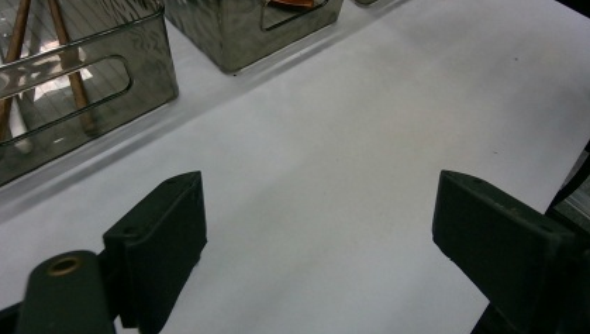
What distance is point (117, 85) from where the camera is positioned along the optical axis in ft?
0.77

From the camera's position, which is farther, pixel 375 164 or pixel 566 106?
pixel 566 106

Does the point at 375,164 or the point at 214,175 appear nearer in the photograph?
the point at 214,175

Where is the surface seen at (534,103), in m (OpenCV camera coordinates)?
(0.250, -0.066, 0.315)

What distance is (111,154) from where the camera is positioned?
21.4 cm

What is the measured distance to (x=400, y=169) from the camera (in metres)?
0.25

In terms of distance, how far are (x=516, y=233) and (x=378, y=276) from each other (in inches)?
5.81

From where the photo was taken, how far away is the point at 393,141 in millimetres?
261

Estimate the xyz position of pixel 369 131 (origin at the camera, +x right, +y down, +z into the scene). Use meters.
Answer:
(0.064, -0.030, 0.262)

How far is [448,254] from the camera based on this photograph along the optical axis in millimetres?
91

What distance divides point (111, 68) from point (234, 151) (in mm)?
120

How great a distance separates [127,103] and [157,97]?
0.02 meters

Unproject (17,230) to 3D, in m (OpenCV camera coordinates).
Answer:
(-0.165, 0.038, 0.181)

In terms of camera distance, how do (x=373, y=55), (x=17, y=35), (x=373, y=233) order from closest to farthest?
(x=373, y=233)
(x=17, y=35)
(x=373, y=55)

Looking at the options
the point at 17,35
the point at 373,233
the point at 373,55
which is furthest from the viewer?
the point at 373,55

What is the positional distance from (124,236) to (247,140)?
177mm

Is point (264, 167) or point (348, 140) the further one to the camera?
point (348, 140)

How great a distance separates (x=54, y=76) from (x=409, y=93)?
0.27m

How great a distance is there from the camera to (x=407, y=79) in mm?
302

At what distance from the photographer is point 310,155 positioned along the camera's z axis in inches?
9.47

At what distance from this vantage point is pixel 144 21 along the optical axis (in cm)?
17.7

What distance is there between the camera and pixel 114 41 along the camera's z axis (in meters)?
0.17

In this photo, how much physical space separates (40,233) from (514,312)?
0.764ft
